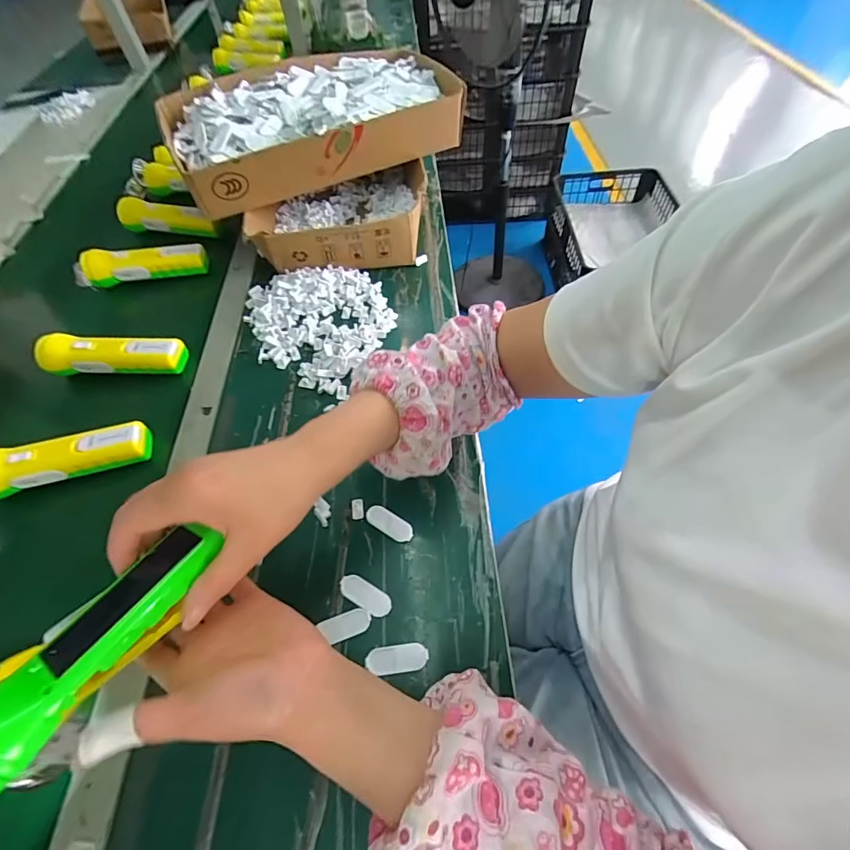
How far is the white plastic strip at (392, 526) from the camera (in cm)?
41.1
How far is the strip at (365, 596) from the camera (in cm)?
37.4
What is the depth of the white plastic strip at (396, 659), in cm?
34.5
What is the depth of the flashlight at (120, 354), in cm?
52.9
